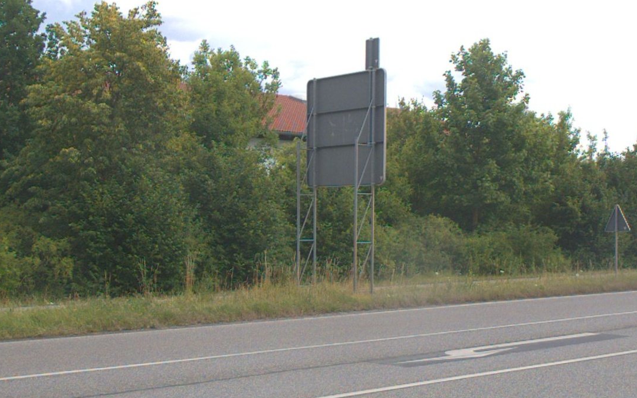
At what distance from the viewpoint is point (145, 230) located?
23.5 metres

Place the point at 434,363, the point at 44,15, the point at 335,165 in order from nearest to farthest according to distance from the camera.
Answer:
1. the point at 434,363
2. the point at 335,165
3. the point at 44,15

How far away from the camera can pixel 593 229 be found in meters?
37.5

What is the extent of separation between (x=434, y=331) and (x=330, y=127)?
8005 millimetres

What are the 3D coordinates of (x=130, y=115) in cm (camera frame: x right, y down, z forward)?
(-520, -222, 2640)

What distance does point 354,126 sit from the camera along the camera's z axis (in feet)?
70.2

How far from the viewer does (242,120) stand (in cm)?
3188

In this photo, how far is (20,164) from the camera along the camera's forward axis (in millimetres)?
24873

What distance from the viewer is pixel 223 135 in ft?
101

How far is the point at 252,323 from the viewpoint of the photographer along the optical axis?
16.7 metres

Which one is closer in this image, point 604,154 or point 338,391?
point 338,391

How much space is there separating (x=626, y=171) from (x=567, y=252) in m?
5.28

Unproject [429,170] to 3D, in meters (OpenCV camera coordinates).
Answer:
(4.13, -1.01, 35.52)

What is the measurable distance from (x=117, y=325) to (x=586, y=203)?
86.4 feet

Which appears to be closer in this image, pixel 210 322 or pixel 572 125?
pixel 210 322

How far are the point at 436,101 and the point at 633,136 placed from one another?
13.8 metres

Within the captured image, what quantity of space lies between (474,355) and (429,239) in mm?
19887

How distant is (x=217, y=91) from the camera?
31.9 metres

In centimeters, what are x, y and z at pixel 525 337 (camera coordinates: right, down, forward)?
(303, 192, 1388)

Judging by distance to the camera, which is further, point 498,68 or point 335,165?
point 498,68

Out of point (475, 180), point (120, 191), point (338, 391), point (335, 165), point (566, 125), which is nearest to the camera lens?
point (338, 391)

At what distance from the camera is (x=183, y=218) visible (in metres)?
24.5

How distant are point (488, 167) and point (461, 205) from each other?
2091 mm
